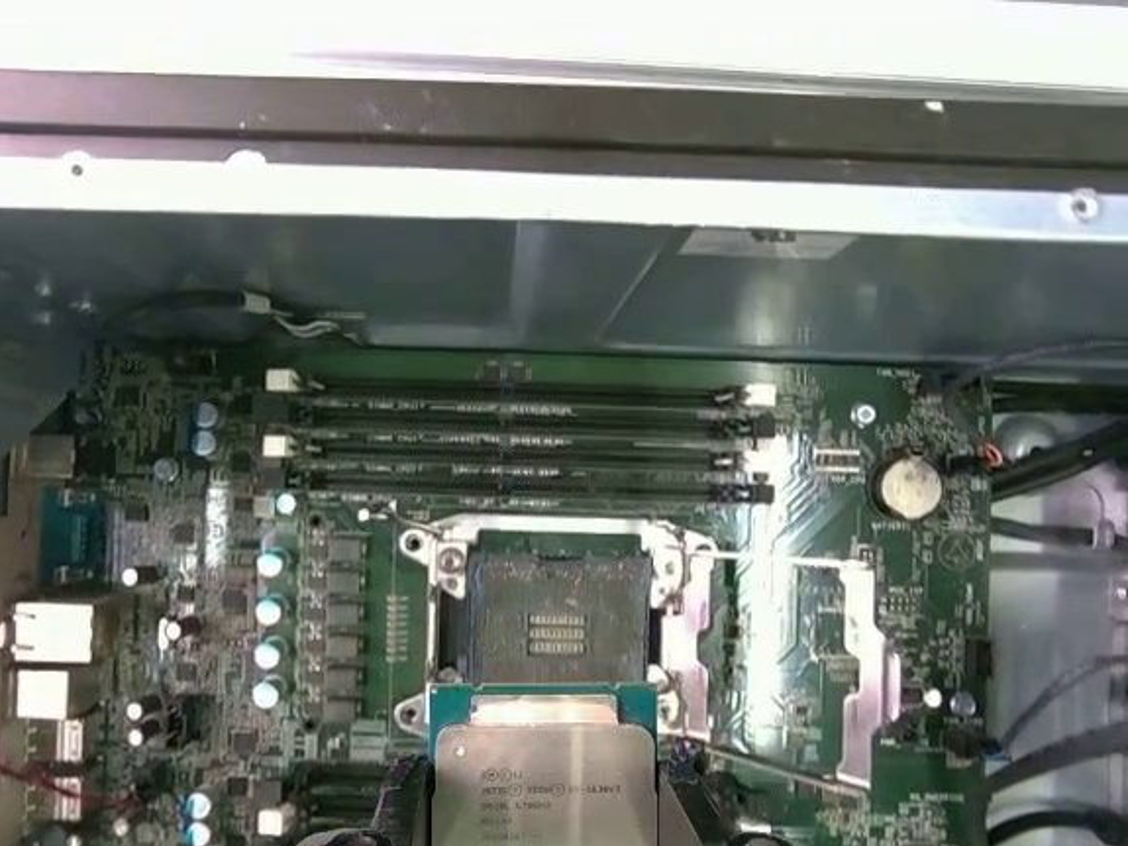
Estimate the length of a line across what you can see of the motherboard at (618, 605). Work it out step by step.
Real size ≈ 28.4 cm
Endpoints: (88, 610), (984, 603)
Apparent size = √((984 − 88)² + (610 − 603)²) = 896 px
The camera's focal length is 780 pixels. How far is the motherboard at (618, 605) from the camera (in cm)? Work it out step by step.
Distance = focal length × real size / apparent size = 780 × 28.4 / 896 = 24.7 cm
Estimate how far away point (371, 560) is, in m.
0.254
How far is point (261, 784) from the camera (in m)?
0.236
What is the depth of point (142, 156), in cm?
10.5
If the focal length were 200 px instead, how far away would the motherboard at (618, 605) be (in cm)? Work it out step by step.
Distance = focal length × real size / apparent size = 200 × 28.4 / 896 = 6.3 cm
